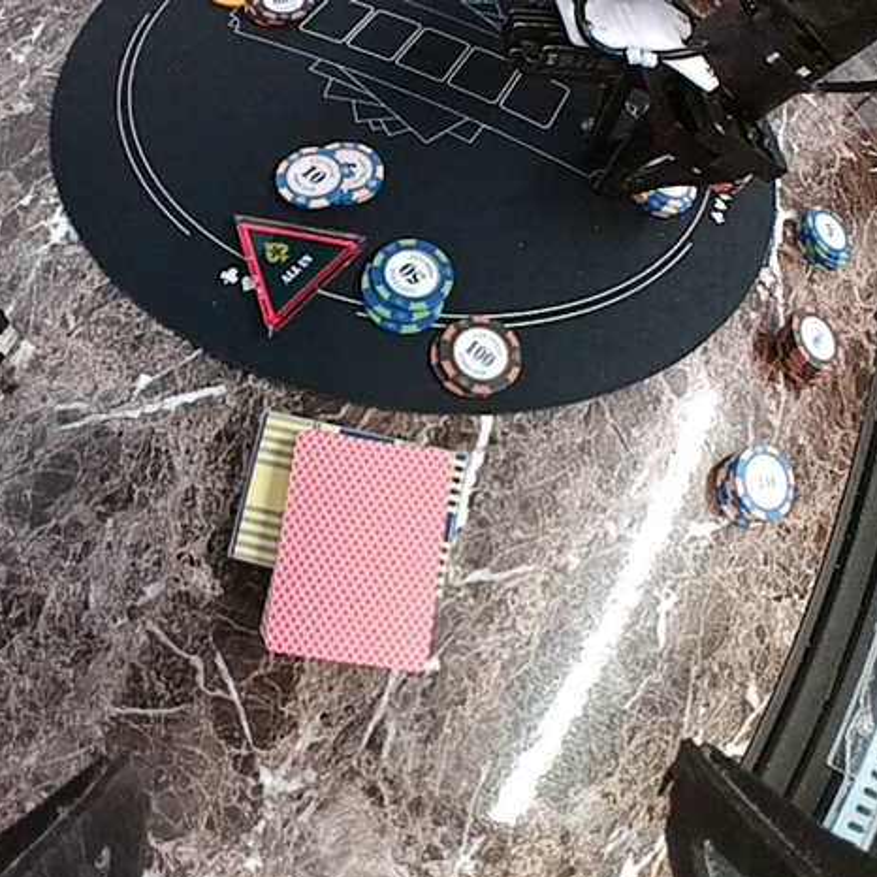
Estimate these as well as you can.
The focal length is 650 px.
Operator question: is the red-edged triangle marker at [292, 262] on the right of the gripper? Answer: No.
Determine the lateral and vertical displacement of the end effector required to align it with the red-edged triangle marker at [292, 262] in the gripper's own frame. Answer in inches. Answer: The gripper should go 2.1 inches left and 1.9 inches up.
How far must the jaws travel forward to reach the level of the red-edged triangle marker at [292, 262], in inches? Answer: Something like 10.0 inches.
